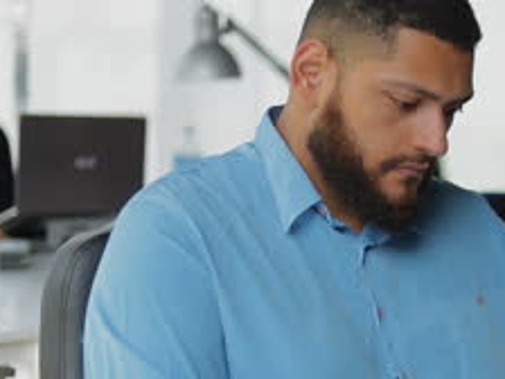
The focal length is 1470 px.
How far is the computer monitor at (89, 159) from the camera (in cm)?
340.4
